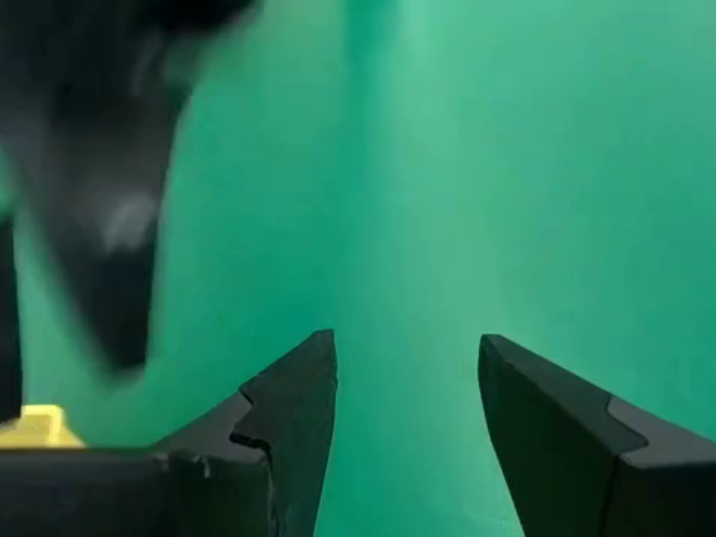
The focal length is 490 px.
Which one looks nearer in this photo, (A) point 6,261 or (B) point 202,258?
(A) point 6,261

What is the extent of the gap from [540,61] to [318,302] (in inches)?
11.53

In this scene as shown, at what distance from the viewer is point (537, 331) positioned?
28.8 cm

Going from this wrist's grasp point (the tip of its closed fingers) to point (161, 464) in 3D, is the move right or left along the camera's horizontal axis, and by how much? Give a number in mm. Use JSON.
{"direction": "left", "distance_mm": 28}

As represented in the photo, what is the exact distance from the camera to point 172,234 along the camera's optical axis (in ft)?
1.18

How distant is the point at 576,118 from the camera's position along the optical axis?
1.245ft

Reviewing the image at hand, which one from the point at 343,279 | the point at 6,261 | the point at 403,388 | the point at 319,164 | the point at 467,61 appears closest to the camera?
the point at 6,261

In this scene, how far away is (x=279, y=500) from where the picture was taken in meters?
0.07

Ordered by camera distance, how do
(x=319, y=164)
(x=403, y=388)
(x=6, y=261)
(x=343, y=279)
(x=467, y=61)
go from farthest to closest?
(x=467, y=61) → (x=319, y=164) → (x=343, y=279) → (x=403, y=388) → (x=6, y=261)

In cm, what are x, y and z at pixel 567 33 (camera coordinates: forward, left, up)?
(43.6, -19.1, 21.4)

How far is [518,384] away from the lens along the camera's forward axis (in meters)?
0.08

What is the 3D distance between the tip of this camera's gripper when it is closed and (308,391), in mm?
37

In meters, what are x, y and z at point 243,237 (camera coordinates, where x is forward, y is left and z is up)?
(0.349, 0.081, 0.022)

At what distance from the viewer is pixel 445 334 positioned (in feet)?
0.96

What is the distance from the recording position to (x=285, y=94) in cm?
43.0

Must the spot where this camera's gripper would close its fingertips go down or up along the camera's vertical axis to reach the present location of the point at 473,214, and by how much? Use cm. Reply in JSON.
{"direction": "up", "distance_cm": 5.7}

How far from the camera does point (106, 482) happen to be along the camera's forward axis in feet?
0.11

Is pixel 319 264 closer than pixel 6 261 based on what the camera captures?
No

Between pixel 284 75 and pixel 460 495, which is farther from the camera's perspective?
pixel 284 75

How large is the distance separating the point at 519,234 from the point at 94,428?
0.29 metres

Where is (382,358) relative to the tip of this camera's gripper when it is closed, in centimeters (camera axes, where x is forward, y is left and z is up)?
(18.0, -0.3, -3.5)

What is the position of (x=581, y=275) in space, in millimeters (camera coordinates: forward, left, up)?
(306, -142, -4)

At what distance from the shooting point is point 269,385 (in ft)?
0.26

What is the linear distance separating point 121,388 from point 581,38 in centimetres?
46.5

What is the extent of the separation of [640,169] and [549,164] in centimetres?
6.4

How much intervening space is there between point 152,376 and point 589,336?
0.26 metres

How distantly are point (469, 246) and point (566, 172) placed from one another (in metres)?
0.10
